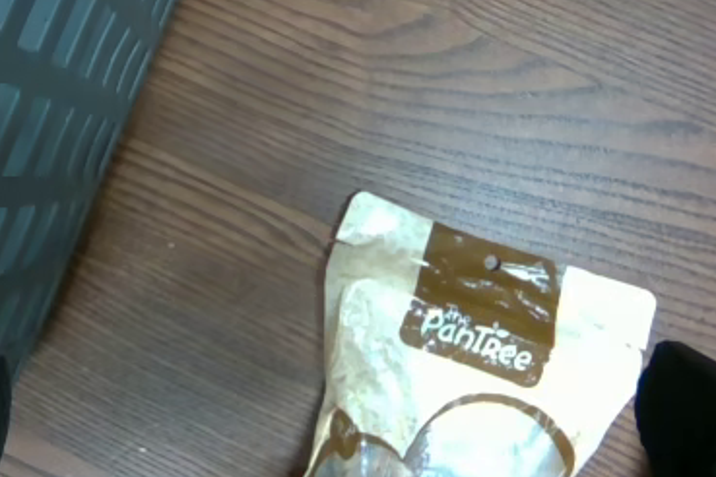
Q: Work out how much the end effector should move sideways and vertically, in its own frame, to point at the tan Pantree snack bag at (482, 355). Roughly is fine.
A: Go 9 centimeters to the right and 14 centimeters down.
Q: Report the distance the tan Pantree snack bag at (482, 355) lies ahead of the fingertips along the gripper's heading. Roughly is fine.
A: 16 centimeters more.
